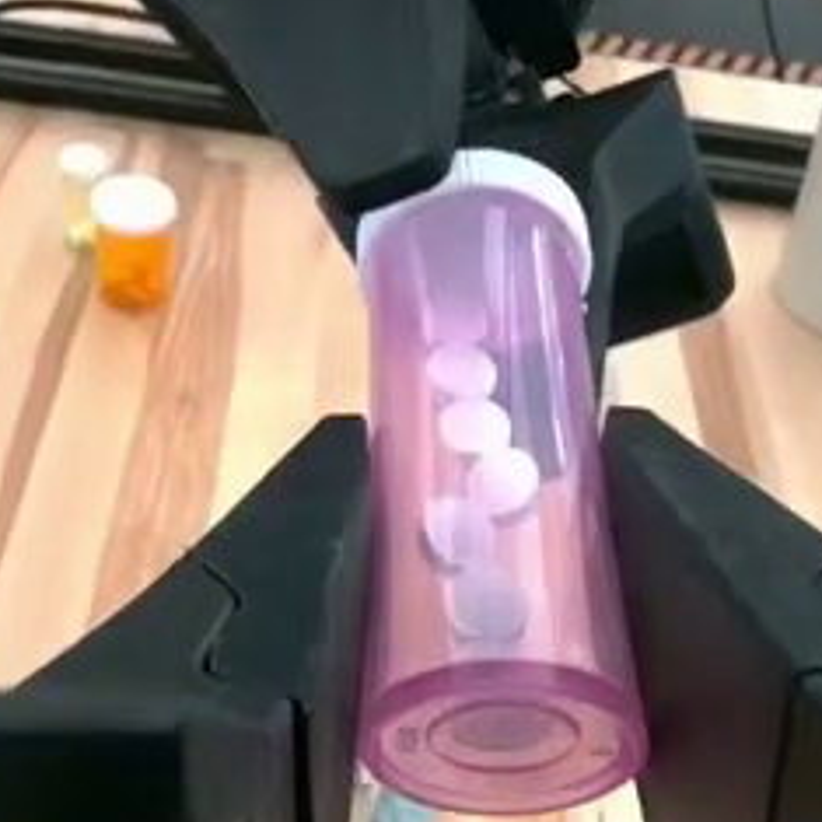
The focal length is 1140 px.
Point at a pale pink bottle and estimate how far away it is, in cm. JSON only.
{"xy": [501, 722], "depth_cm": 8.5}
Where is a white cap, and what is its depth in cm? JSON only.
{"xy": [487, 166], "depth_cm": 12.3}
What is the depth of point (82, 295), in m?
0.655
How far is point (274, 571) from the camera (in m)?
0.073
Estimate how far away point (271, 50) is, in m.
0.114
